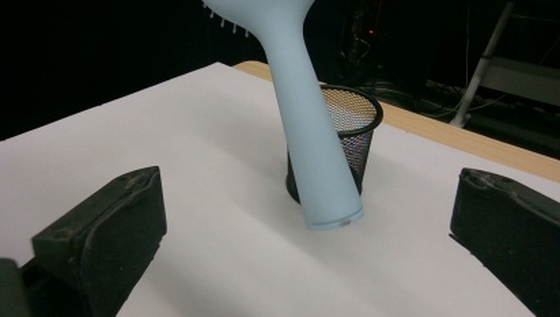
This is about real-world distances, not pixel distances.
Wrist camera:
What's the straight distance from the spot at pixel column 388, row 289 over to the spot at pixel column 103, row 146? No need to be exact. Use a full sentence.
Measured point to point, the spot at pixel column 388, row 289 and the spot at pixel column 103, row 146 are 0.37 m apart.
Tell me whether the spot at pixel column 103, row 146 is closer to the camera than the spot at pixel column 388, row 289. (yes/no)
no
Which is farther out, the spot at pixel column 174, row 120 or the spot at pixel column 473, row 108? Use a full sentence.
Of the spot at pixel column 174, row 120 and the spot at pixel column 473, row 108, the one with the larger depth is the spot at pixel column 473, row 108.
